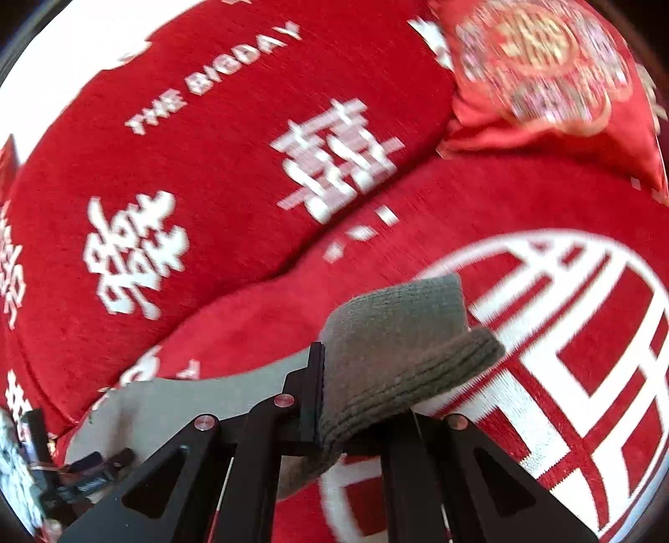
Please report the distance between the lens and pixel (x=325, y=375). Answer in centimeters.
9.2
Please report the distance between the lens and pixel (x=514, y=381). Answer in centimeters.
12.1
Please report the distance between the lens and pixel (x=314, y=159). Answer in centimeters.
33.8
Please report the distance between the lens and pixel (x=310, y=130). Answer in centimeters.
32.6
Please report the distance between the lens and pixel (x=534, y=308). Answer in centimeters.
14.1
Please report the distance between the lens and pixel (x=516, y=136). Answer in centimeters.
25.5
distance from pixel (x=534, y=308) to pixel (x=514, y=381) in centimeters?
5.8
